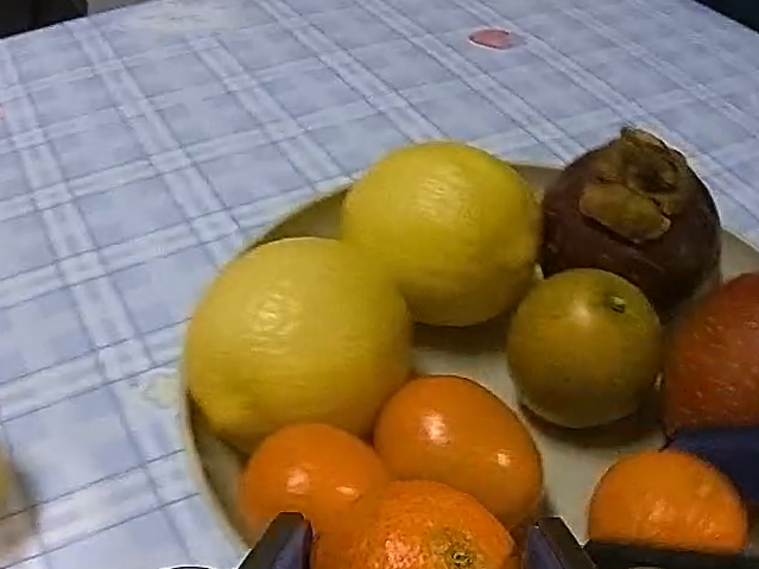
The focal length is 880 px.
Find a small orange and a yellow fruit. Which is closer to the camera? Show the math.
Small orange: at (657, 495), depth ≈ 18.3 cm
Yellow fruit: at (301, 329), depth ≈ 20.5 cm
Depths: 18.3 < 20.5
Answer: small orange
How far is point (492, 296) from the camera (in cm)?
24.8
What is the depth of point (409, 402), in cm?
20.7
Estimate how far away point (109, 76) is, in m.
0.391
